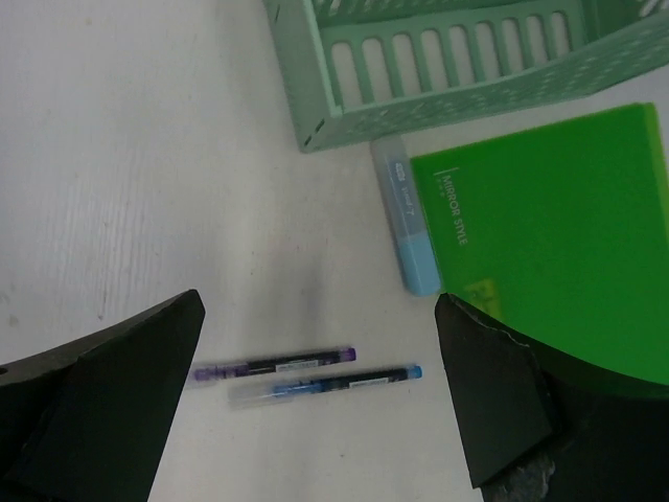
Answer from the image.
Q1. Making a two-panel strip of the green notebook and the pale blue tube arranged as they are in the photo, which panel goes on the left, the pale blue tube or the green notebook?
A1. the pale blue tube

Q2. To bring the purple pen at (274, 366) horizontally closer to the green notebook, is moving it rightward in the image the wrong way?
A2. no

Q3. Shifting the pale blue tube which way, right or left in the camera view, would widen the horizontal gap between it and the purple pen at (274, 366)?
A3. right

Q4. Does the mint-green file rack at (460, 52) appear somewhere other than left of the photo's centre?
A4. yes

